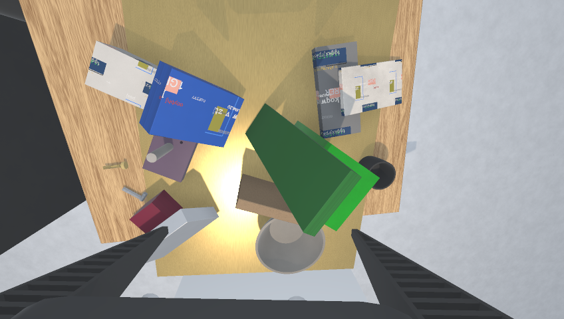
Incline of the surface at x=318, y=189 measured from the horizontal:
74°
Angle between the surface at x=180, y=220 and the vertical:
58°
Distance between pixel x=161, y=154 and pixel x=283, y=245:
26.6 cm
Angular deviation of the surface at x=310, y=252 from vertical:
23°
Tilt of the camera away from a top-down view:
18°
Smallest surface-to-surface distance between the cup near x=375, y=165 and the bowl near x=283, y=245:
10.3 cm
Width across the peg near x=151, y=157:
1.2 cm
